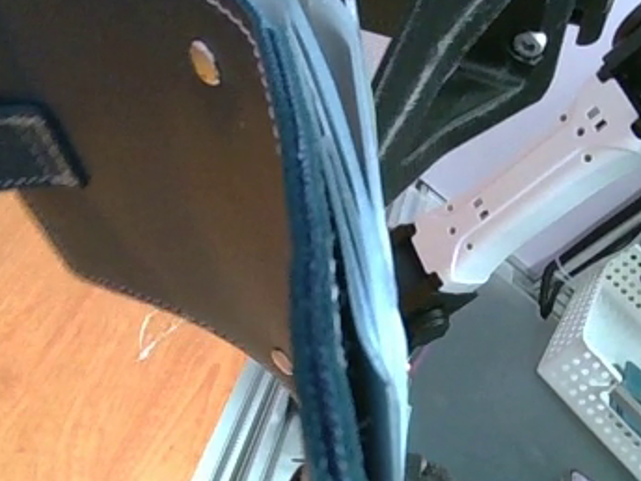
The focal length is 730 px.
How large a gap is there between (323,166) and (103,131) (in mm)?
46

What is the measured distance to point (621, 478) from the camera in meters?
0.82

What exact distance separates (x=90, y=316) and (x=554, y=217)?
342 millimetres

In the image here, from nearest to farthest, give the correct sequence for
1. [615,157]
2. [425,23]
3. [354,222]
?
[354,222], [425,23], [615,157]

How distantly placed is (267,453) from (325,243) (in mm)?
515

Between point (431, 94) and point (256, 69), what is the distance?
5.5 cm

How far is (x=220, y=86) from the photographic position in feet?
0.30

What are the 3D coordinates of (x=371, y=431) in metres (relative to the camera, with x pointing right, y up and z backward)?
(0.006, -0.022, -0.082)

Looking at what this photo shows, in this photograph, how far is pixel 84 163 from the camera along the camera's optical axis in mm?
122

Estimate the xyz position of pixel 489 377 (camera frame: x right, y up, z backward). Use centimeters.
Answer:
(18.3, -14.9, -78.2)

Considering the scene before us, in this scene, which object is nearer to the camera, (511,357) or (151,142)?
(151,142)

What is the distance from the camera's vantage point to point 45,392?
491 millimetres

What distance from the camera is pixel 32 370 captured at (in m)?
0.49

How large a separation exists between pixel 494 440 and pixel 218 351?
0.31m

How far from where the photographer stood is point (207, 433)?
21.46 inches

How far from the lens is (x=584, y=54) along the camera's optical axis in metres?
0.76

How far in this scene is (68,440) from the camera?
48.1 cm

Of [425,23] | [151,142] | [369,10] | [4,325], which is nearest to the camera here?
[151,142]

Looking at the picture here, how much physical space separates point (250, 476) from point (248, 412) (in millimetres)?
51

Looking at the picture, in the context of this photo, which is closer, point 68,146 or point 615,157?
point 68,146

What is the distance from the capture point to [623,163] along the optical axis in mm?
459

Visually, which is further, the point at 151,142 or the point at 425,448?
the point at 425,448

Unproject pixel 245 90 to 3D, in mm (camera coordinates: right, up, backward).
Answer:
(-9, 18, -89)
